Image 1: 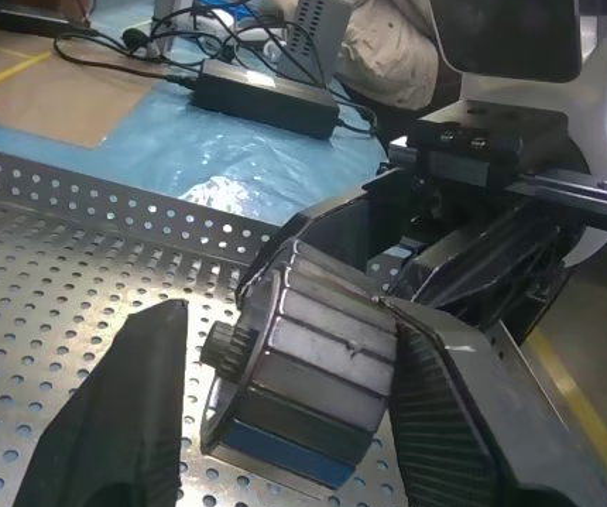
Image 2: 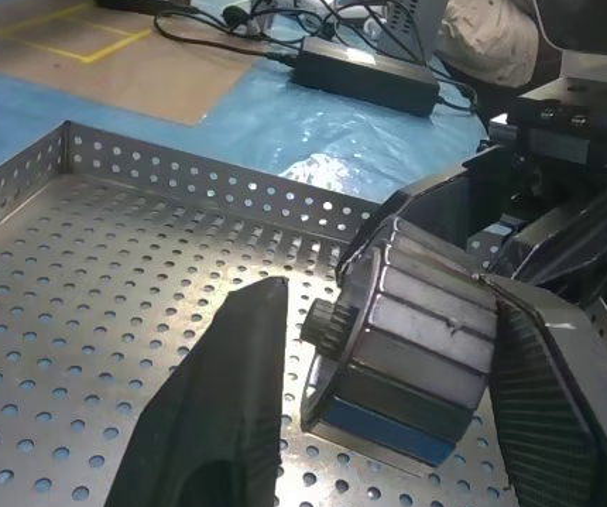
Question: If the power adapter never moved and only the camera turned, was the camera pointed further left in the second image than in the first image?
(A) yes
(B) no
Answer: A

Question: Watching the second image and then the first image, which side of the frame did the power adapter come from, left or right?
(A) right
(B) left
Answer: A

